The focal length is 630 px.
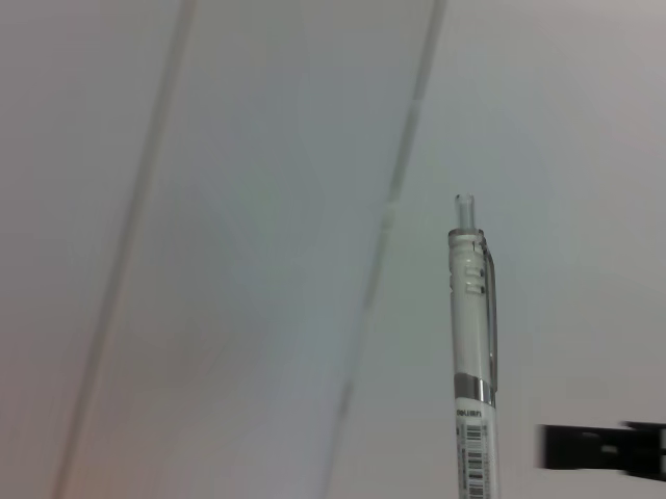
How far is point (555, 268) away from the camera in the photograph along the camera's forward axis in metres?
0.681

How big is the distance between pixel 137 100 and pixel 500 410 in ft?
1.611

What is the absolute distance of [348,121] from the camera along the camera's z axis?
64.3cm

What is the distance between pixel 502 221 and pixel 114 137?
45.8cm

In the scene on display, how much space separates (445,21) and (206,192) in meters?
0.440

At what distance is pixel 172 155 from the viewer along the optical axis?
433 millimetres

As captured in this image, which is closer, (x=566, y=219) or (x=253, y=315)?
(x=253, y=315)

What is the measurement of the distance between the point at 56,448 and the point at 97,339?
0.068 m

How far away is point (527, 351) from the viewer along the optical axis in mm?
679

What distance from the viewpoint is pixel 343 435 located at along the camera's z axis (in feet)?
2.459

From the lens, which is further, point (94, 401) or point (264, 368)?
point (264, 368)

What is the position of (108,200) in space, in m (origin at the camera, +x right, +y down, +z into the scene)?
(-0.134, -0.032, 0.393)

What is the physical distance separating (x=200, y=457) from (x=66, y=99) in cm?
30.4

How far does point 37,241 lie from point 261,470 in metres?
0.351

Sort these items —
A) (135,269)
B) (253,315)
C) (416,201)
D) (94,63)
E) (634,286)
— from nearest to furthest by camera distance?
(94,63)
(135,269)
(253,315)
(634,286)
(416,201)

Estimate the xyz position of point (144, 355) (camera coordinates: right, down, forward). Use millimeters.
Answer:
(-126, 72, 442)

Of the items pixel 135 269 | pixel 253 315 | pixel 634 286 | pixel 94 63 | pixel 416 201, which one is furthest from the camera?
pixel 416 201

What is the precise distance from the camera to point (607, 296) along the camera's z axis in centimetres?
65.7

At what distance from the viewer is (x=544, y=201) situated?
0.695m

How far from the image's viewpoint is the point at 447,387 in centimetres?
70.8

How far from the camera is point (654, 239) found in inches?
25.53

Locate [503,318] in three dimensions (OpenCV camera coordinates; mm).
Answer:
(193, 73, 695)
